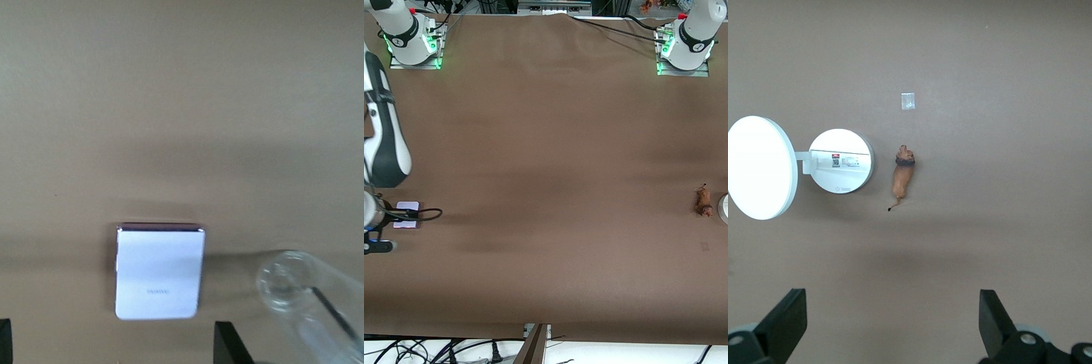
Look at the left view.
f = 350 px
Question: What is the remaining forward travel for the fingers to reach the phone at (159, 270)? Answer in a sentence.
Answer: The along-axis distance from the fingertips to the phone at (159, 270) works out to 5.5 in.

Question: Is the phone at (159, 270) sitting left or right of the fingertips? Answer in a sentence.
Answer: Relative to the end effector, the phone at (159, 270) falls on the right.

